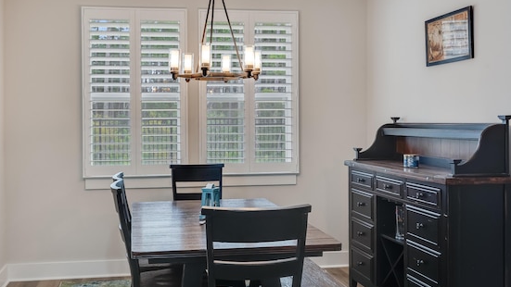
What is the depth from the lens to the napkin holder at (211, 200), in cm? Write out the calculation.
Edges: (207, 184), (204, 223)
True size parallel to the image plane ≈ 25.5 cm
Size in the image = sqrt((207 - 204)^2 + (223 - 184)^2) = 39 px
Focal length ≈ 480 px
Depth = focal length * true size / size in the image = 480 * 25.5 / 39 = 313.8 cm
